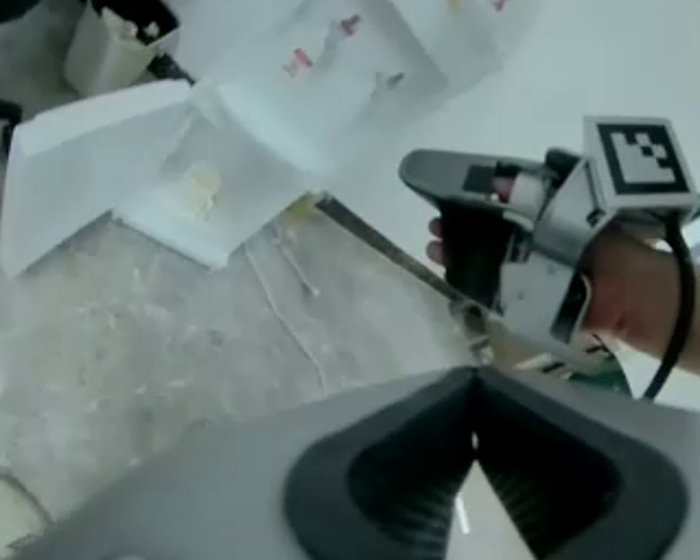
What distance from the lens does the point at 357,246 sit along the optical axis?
4.422 ft

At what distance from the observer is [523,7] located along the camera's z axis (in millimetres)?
379

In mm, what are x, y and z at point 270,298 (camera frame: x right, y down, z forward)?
(-217, 52, 941)

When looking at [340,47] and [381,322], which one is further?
[381,322]

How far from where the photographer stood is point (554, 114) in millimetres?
859

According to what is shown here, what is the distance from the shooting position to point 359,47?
0.406m

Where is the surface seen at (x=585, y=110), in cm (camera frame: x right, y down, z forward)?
(78.5, -57.0, 83.0)

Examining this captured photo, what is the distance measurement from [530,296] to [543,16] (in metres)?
0.937

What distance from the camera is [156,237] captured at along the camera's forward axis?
744 millimetres

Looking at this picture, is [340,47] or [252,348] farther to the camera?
[252,348]

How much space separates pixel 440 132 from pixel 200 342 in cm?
88.8

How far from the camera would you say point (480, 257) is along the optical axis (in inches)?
8.41

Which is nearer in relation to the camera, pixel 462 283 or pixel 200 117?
pixel 462 283

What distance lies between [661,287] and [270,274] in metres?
0.925

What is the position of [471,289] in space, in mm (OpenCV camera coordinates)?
(84, 9, 223)

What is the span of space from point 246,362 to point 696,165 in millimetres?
2019

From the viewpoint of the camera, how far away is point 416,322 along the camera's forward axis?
1410mm

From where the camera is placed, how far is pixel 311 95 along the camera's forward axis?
1.591ft

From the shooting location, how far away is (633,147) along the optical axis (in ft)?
0.432

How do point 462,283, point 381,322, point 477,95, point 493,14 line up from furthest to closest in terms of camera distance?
point 381,322, point 477,95, point 493,14, point 462,283

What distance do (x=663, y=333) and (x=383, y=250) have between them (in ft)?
4.272

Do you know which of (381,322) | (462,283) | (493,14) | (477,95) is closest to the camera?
(462,283)

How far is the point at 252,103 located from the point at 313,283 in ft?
2.178
